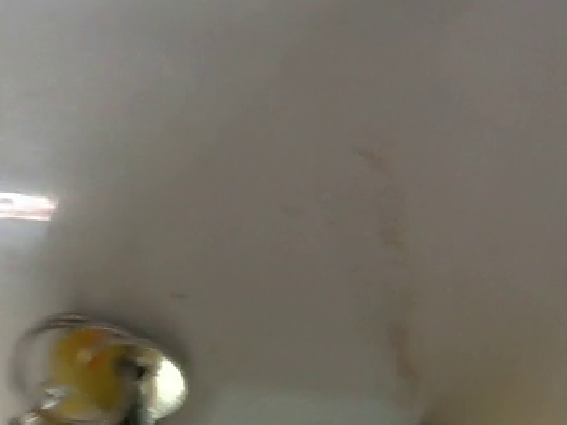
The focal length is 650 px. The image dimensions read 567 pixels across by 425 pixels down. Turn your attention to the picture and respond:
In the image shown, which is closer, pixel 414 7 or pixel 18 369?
pixel 414 7

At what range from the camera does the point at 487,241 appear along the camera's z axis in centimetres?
7.7

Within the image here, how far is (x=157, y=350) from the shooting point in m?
0.09

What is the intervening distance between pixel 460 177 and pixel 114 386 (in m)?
0.05

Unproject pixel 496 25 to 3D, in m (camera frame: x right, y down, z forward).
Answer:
(0.022, -0.019, 0.067)

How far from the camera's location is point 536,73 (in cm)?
6.9

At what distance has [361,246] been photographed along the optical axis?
0.08 m

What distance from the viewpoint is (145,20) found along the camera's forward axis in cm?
6.9

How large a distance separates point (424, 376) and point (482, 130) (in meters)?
0.03

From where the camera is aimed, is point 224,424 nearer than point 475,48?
No

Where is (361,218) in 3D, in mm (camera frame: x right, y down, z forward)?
(9, 1, 76)

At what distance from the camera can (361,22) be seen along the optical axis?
2.66 inches

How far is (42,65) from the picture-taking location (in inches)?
2.80

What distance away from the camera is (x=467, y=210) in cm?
7.5

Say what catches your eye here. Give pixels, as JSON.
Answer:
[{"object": "ring", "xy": [88, 376]}]
